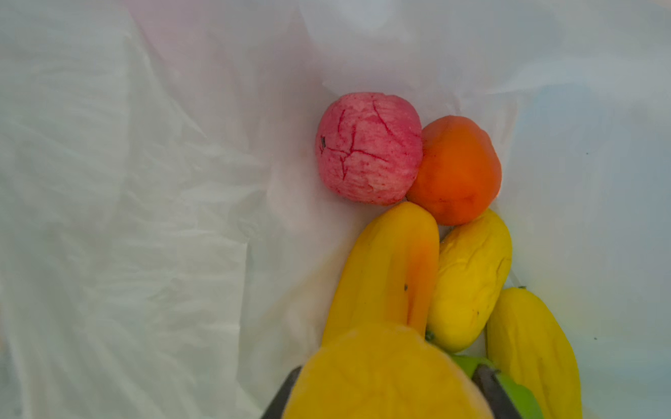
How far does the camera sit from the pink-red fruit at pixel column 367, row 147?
approximately 189 mm
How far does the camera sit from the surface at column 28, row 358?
approximately 148 mm
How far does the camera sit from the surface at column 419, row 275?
approximately 187 mm
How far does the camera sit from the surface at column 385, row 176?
approximately 192 mm
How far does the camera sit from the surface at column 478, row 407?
approximately 71 mm
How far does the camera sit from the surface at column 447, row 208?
approximately 213 mm
